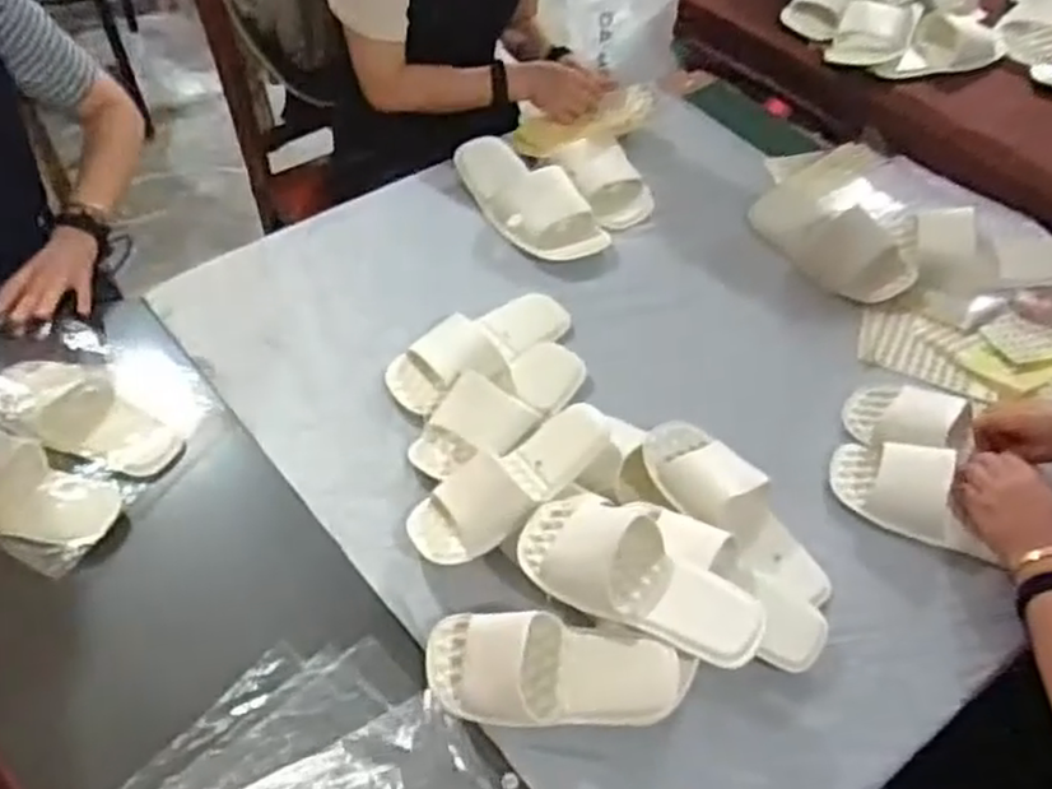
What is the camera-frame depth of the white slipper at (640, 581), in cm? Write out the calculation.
Edge pixels: (524, 525), (765, 623)
Actual size across the line of sight ≈ 23.3 cm
Size in pixels = √((765 - 524)² + (623 - 525)²) = 260 px
Focal length ≈ 930 px
Depth = focal length · actual size / size in pixels = 930 · 23.3 / 260 = 83.3 cm
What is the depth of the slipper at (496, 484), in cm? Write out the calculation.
Edge pixels: (419, 556), (603, 414)
Actual size across the line of sight ≈ 23.1 cm
Size in pixels = √((603 - 419)² + (556 - 414)²) = 232 px
Depth = focal length · actual size / size in pixels = 930 · 23.1 / 232 = 92.6 cm
